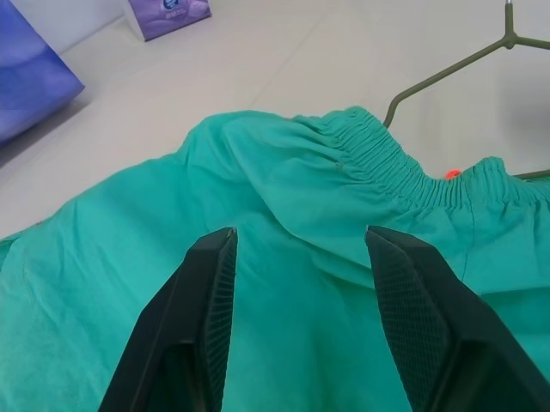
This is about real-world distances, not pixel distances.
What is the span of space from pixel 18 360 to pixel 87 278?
0.167 feet

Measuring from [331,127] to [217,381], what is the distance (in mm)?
165

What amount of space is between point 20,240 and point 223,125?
156 mm

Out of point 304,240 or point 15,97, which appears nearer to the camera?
point 304,240

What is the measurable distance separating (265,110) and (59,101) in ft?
0.733

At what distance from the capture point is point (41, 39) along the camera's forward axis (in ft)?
1.133

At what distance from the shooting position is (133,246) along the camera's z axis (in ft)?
0.664

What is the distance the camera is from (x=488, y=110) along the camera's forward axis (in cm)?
26.4

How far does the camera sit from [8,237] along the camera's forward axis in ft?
0.783

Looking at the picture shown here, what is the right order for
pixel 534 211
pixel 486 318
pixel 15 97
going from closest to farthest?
pixel 486 318, pixel 534 211, pixel 15 97

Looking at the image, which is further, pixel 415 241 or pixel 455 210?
pixel 455 210

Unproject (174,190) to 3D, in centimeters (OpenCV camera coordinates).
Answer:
(-6.6, -1.1, 22.3)

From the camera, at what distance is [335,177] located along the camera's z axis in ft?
0.607

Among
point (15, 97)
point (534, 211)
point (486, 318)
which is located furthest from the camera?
point (15, 97)

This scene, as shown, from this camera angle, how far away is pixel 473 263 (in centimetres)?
15.9

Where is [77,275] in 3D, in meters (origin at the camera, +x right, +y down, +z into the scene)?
(-0.115, 0.040, 0.194)

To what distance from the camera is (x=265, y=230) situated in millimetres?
188

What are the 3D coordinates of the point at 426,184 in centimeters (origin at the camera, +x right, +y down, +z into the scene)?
(8.2, -1.2, 18.2)

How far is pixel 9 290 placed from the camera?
0.195 meters

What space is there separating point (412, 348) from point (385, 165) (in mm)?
130

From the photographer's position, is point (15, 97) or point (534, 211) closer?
point (534, 211)

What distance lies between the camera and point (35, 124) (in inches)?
13.59
